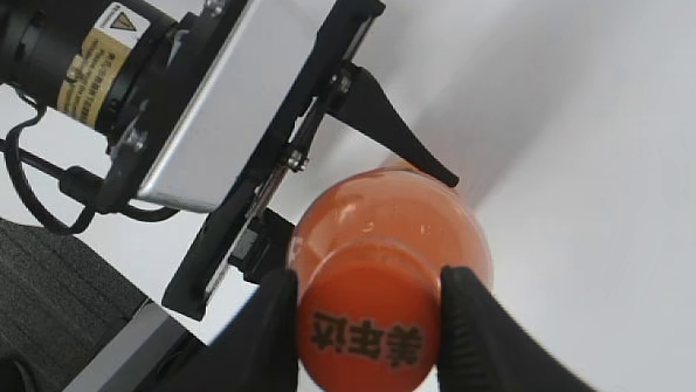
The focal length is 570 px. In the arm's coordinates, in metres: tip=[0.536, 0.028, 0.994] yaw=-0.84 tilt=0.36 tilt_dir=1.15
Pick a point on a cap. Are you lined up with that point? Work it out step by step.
Cap: at (369, 337)
Spot straight below the gripper: (371, 312)
Error right in the picture ≈ 0.002 m
Error up in the picture ≈ -0.001 m
Picture right, in the arm's axes = (cos(yaw), sin(yaw)) = (cos(-0.84), sin(-0.84)) = (0.667, -0.745)
Picture up, in the arm's axes = (-sin(yaw), cos(yaw)) = (0.745, 0.667)
Move = error right · picture right + error up · picture up = 0.002 · (0.667, -0.745) + (-0.001) · (0.745, 0.667) = (0.001, -0.002) m
Goal = tip + move = (0.536, 0.028) + (0.001, -0.002) = (0.537, 0.026) m
Distance to move = √(0.001² + (-0.002)²) = 0.002 m
Lined up (within 0.02 m)? 0.002 < 0.02, so yes
